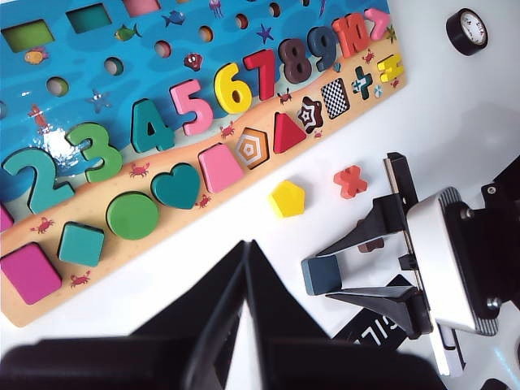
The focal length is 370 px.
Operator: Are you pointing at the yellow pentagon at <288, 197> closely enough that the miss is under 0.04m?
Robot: Nope
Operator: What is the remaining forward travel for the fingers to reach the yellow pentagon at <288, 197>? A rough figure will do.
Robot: 0.19m
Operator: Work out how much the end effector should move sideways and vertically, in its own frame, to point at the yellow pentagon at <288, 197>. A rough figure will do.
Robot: 0.02m to the right / 0.07m down
